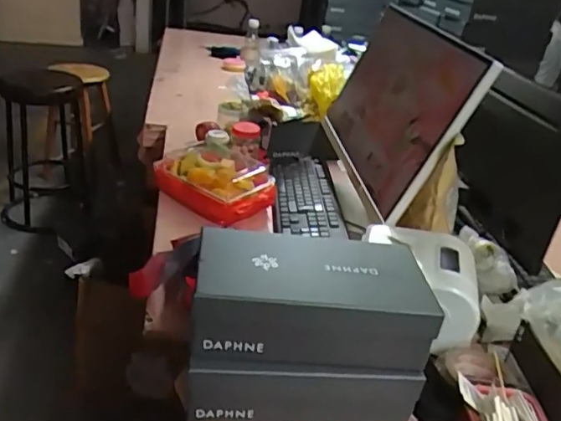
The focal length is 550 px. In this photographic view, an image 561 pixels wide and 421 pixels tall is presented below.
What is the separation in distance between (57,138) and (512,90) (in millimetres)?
1966

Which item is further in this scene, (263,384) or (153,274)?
(153,274)

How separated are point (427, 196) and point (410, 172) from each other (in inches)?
2.42

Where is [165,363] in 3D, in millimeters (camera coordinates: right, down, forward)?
(-312, 415, 1468)

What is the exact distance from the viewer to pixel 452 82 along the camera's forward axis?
91.2cm

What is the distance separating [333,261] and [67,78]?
68.82 inches

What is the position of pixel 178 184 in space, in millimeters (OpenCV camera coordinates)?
(-223, -57, 1193)

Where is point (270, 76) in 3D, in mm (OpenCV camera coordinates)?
(-32, -433, 1770)

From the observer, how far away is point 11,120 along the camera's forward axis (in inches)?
93.68

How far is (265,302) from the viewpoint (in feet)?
2.122

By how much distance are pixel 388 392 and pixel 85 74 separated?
1948 millimetres

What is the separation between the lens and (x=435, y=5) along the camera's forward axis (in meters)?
1.791

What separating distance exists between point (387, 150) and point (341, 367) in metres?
0.517

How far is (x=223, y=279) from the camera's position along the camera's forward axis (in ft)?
2.150

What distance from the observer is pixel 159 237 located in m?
1.165

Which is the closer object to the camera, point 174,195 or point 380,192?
point 380,192

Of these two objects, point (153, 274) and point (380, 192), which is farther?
point (380, 192)

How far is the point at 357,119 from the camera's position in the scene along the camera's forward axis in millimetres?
1369

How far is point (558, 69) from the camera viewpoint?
234.2cm

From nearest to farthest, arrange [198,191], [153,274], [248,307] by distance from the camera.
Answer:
[248,307]
[153,274]
[198,191]

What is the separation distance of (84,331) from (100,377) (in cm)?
14.1

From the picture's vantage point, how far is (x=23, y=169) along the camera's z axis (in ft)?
7.185

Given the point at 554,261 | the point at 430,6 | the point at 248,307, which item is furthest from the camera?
the point at 430,6
